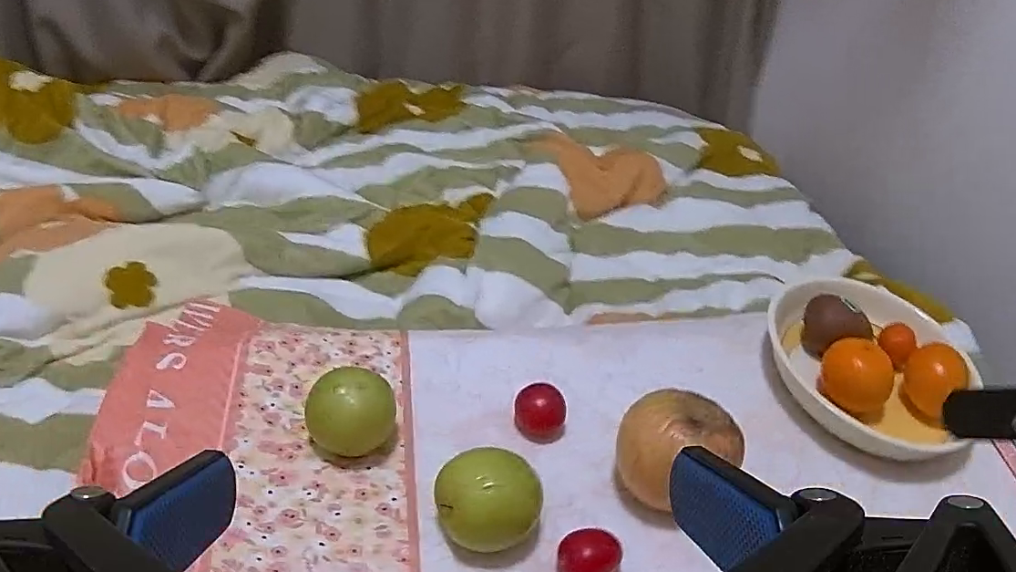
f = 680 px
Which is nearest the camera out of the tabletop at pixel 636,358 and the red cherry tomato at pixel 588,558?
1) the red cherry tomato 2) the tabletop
1
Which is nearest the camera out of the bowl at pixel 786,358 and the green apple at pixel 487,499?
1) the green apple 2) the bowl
1
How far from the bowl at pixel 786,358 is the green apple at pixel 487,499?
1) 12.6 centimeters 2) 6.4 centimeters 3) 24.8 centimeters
3
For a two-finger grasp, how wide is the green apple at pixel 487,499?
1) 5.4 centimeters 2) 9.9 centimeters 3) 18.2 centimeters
1
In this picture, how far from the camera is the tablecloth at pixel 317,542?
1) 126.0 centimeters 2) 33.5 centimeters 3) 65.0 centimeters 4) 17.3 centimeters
2
